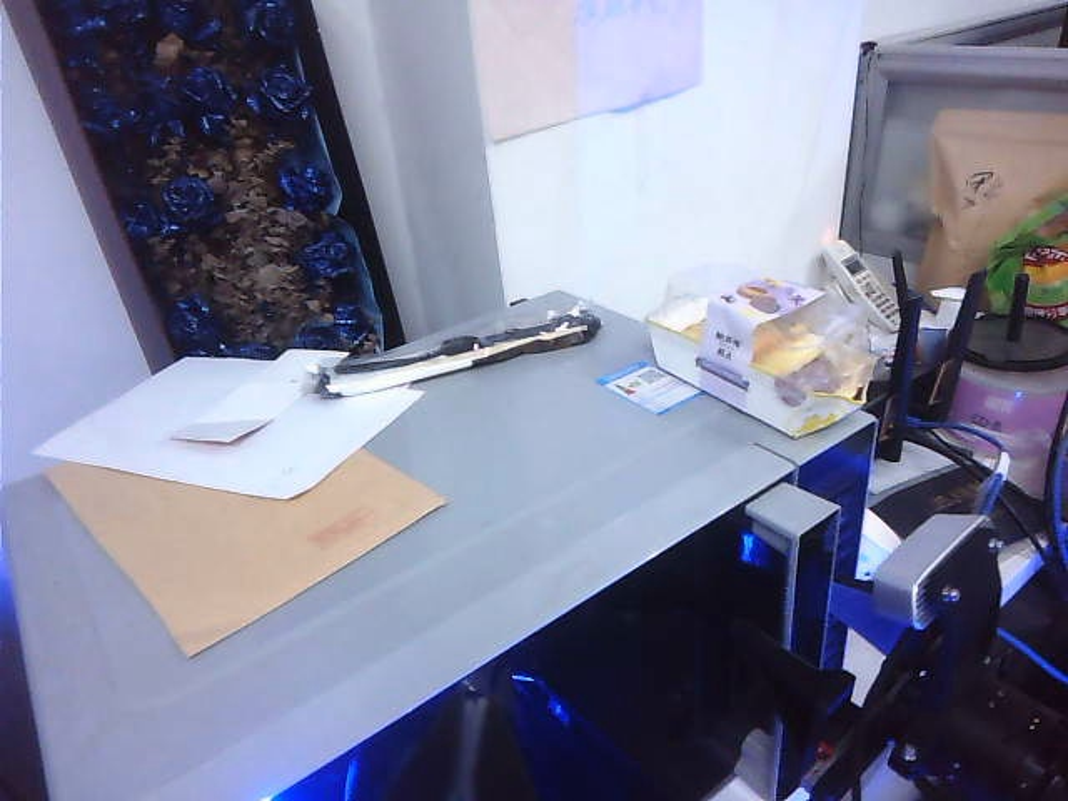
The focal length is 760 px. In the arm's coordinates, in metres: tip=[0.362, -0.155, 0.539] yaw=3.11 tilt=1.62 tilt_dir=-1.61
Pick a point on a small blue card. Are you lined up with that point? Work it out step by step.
Small blue card: pixel (648, 384)
Where the gripper would land if lowered vertically: below the image
Offset right in the image: about 0.052 m
Offset up in the image: about 0.401 m
Image right, in the arm's axes = (cos(yaw), sin(yaw)) = (cos(3.11), sin(3.11)) = (-1.000, 0.032)
Image up, in the arm's axes = (-sin(yaw), cos(yaw)) = (-0.032, -1.000)
Move = offset right * image right + offset up * image up = 0.052 * (-1.000, 0.032) + 0.401 * (-0.032, -1.000) = (-0.065, -0.399) m
New position = tip + move = (0.362, -0.155) + (-0.065, -0.399) = (0.297, -0.554) m
Distance to move = sqrt((-0.065)^2 + (-0.399)^2) = 0.404 m
Lined up (within 0.02 m)? 0.404 >= 0.02, so no
